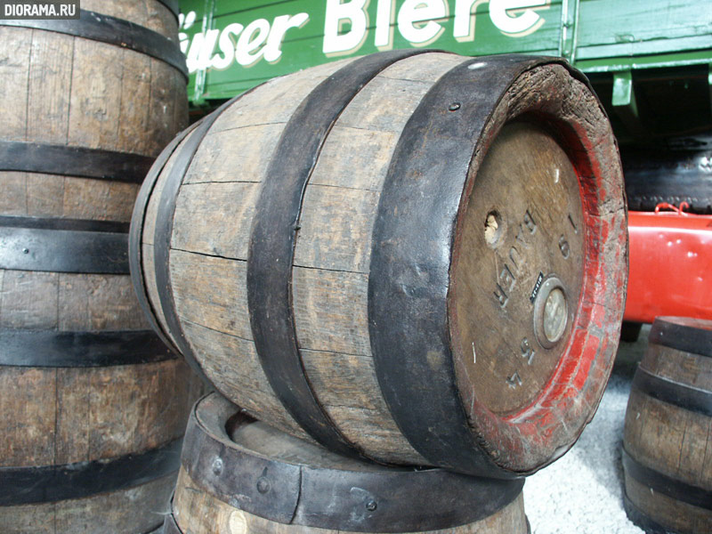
In the real world, the longest dimension of the metal bung plug at (x=550, y=312) is about 0.06 m.
The depth at the metal bung plug at (x=550, y=312) is 0.74 m.
